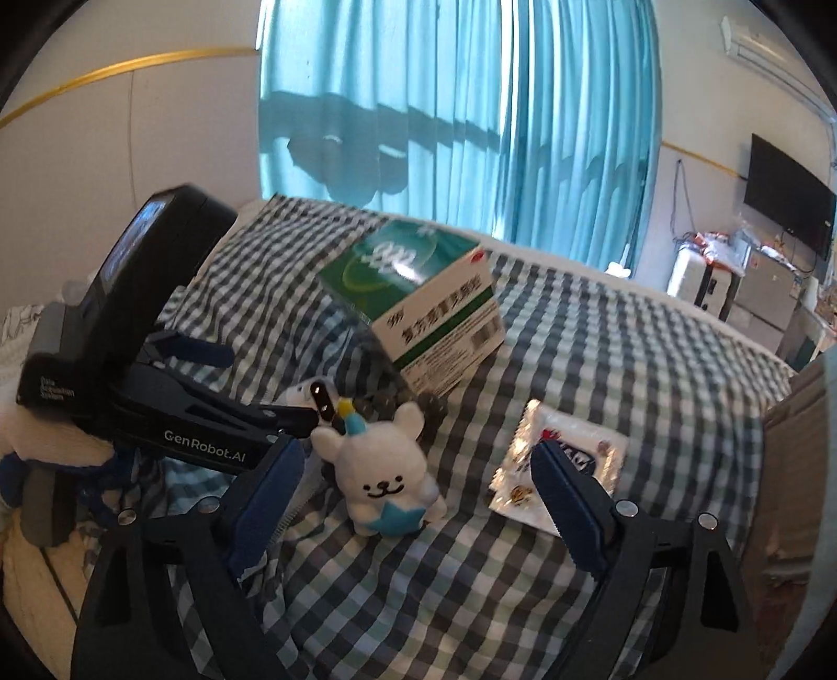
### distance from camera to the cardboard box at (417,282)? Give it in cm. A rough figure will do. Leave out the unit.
17

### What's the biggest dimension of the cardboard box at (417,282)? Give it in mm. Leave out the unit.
108

